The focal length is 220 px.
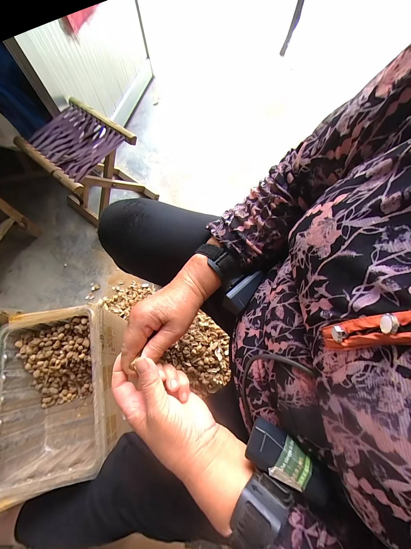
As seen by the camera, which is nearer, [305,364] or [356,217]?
[356,217]

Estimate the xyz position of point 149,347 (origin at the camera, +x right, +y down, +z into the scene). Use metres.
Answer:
(-0.066, 0.086, 0.262)

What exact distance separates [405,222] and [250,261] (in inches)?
6.99

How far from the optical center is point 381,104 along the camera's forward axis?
6.34 inches

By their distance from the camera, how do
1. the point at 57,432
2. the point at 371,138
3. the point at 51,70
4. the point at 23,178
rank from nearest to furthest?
the point at 371,138 → the point at 57,432 → the point at 51,70 → the point at 23,178

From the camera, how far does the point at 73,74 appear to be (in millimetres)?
812

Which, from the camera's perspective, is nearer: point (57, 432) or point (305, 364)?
point (305, 364)

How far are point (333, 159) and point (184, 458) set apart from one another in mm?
317

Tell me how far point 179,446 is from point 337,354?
172 millimetres

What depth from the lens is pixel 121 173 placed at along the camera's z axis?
1011 mm

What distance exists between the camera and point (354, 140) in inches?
7.27

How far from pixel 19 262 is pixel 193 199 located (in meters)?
0.794

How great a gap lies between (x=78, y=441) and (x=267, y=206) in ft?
2.152

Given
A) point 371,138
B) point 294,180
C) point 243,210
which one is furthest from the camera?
point 243,210

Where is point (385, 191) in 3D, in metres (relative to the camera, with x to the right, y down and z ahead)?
(0.117, -0.054, 0.142)

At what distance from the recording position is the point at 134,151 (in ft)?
3.662

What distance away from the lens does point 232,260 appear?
28.8 cm

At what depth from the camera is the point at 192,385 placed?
2.102ft

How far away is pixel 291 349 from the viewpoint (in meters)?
0.206

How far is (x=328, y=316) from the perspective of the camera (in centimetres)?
15.6

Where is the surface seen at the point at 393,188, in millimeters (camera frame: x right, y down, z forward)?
(119, -55, 139)

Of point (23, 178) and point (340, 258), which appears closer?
point (340, 258)
